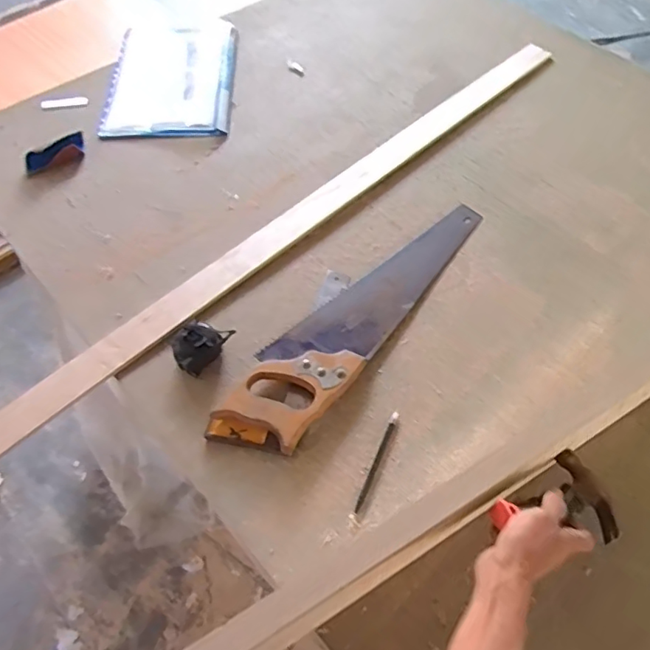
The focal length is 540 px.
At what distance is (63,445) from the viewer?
149.5 cm

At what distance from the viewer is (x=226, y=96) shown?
42.22 inches

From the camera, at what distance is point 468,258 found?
2.776 ft

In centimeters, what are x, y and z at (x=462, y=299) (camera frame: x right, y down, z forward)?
(21.1, -3.8, 80.4)

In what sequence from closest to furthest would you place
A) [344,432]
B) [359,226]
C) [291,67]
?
[344,432] < [359,226] < [291,67]

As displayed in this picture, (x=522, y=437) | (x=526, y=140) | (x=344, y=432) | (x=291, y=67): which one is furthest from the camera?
(x=291, y=67)

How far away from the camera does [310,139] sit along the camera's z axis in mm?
1049

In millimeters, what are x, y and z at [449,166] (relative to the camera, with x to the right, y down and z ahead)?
(224, -284, 944)

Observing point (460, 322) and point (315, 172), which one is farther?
point (315, 172)

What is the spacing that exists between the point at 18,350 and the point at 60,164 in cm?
102.4

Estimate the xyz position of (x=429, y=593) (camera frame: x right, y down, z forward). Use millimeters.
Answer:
(117, 297, 591)

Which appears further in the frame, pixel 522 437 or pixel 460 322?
pixel 460 322

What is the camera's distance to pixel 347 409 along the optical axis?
2.380 feet

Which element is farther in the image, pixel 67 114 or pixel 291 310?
pixel 67 114

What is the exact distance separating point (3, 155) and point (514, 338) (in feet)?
2.971

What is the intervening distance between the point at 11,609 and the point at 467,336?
1275 millimetres

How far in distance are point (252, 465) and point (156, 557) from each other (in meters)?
0.862

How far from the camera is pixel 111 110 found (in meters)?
1.039

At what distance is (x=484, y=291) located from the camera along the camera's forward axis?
2.656 ft

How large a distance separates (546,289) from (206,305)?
1.699 ft

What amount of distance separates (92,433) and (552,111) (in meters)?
1.365

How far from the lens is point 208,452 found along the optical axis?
0.695 m

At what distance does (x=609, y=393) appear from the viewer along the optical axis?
1.942 feet
